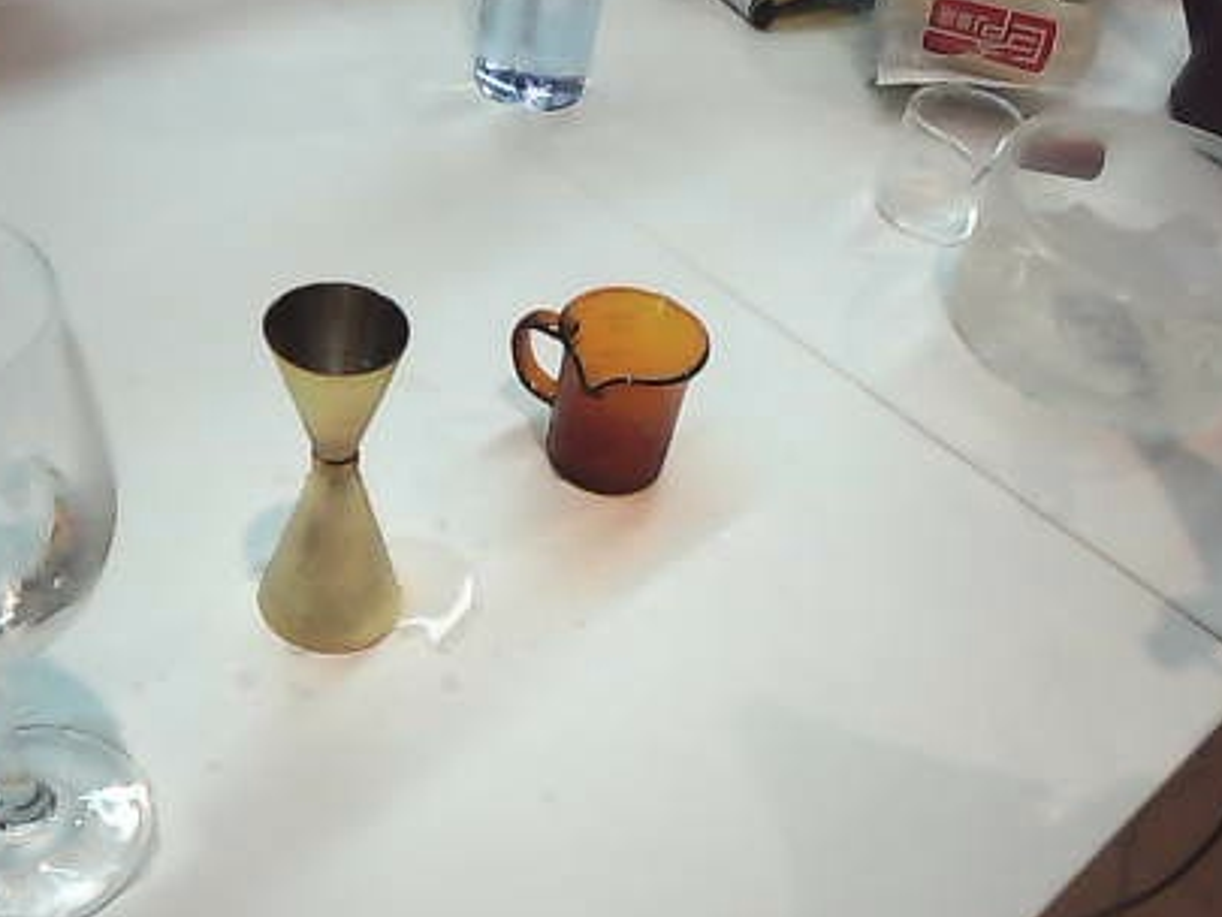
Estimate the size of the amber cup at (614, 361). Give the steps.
Actual size ~ 7.7 cm
Opposite edges: (592, 294), (654, 480)
Apparent size = sqrt((654 - 592)**2 + (480 - 294)**2) = 196 px
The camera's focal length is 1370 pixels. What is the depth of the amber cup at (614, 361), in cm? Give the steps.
Distance from the camera = focal length * actual size / apparent size = 1370 * 7.7 / 196 = 53.8 cm
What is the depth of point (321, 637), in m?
0.48
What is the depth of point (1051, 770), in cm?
49.0
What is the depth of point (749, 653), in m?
0.51
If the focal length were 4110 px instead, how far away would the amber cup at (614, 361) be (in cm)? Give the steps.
Distance from the camera = focal length * actual size / apparent size = 4110 * 7.7 / 196 = 161.5 cm
